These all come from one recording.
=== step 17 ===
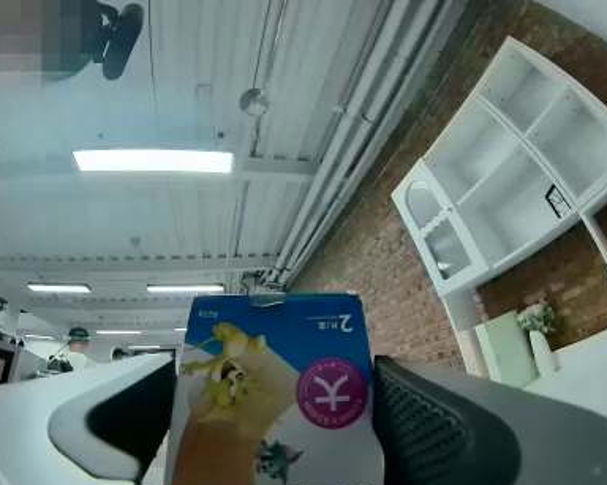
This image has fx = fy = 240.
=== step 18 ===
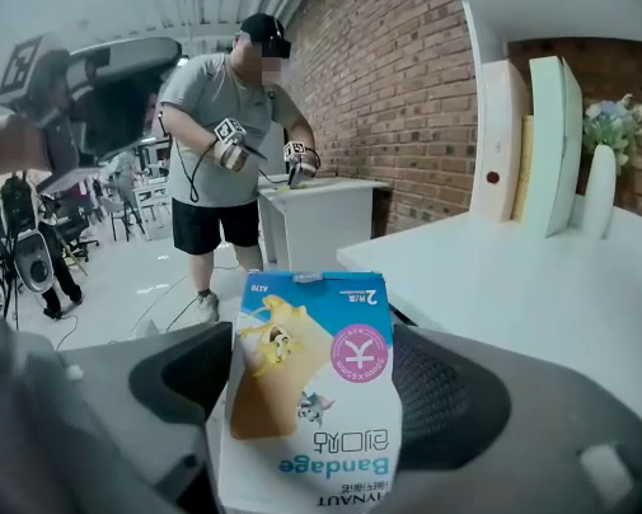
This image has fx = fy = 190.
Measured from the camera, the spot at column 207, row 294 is 1.18 meters away.
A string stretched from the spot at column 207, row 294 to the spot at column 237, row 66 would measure 1.30 meters.
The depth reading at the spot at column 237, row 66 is 0.52 meters.
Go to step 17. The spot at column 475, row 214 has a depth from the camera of 1.03 meters.
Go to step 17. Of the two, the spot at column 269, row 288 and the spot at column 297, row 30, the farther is the spot at column 269, row 288.
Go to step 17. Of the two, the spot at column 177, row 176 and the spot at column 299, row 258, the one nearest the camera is the spot at column 177, row 176.
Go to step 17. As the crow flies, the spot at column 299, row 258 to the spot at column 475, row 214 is 2.34 meters.
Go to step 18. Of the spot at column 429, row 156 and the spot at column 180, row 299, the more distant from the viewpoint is the spot at column 180, row 299.
